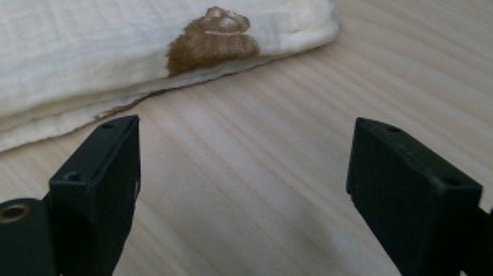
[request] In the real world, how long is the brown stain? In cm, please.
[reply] about 3.7 centimetres
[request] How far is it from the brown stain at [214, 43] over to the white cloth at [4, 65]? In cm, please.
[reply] about 9.1 centimetres
